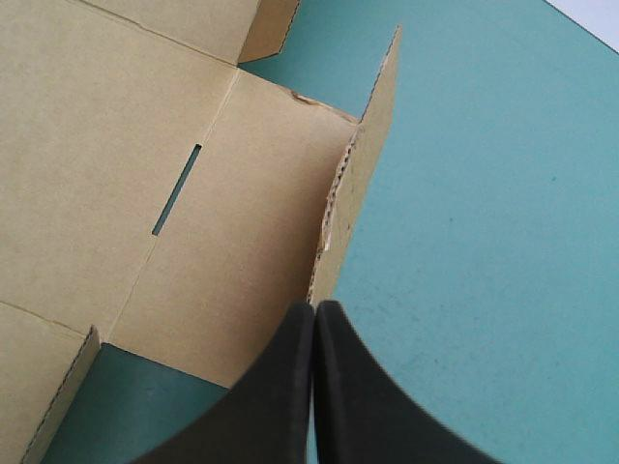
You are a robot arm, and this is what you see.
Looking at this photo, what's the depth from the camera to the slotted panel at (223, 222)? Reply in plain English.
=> Somewhere near 28.1 centimeters.
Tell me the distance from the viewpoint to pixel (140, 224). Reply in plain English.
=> 27.1 centimeters, roughly.
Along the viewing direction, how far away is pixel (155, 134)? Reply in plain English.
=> Around 29.0 centimeters.
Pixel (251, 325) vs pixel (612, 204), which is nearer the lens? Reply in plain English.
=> Pixel (251, 325) is closest.
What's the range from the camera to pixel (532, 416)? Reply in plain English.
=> I'd say 28.3 centimeters.
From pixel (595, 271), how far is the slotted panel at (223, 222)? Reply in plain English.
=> Best guess: 24.8 centimeters.
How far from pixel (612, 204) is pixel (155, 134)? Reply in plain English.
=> Looks like 31.6 centimeters.
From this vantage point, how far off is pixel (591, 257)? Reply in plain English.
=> I'd say 32.6 centimeters.
